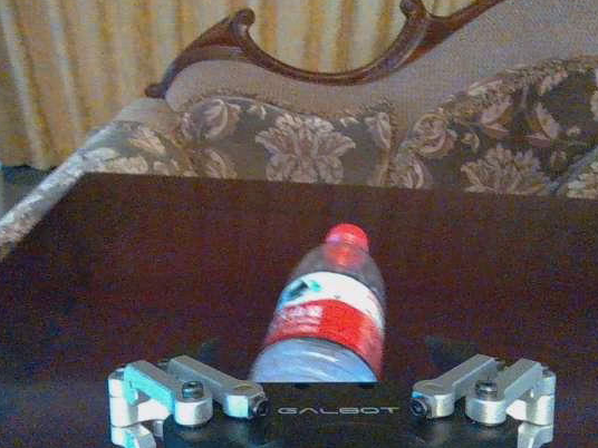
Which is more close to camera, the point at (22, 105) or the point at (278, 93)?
The point at (278, 93).

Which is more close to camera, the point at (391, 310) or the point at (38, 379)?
The point at (38, 379).

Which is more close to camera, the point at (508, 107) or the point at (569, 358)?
The point at (569, 358).

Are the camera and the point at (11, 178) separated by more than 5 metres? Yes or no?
No.

